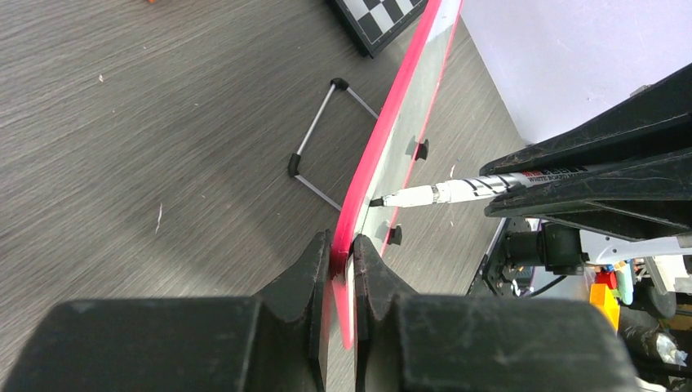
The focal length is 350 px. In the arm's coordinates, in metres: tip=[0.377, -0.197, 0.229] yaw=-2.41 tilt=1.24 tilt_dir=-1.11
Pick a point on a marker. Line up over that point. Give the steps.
Marker: pixel (454, 191)
Going straight down, the gripper lands at: (196, 269)
Offset right in the picture ~ 0.036 m
Offset up in the picture ~ 0.020 m
Picture right, in the arm's axes = (cos(yaw), sin(yaw)) = (cos(-2.41), sin(-2.41)) = (-0.744, -0.668)
Picture up, in the arm's axes = (-sin(yaw), cos(yaw)) = (0.668, -0.744)
Move = offset right * picture right + offset up * picture up = 0.036 * (-0.744, -0.668) + 0.020 * (0.668, -0.744) = (-0.013, -0.039) m
Target = tip + move = (0.377, -0.197) + (-0.013, -0.039) = (0.364, -0.236) m
Length of the move = sqrt((-0.013)**2 + (-0.039)**2) = 0.041 m
Lined up before moving (within 0.02 m)? 0.041 >= 0.02, so no
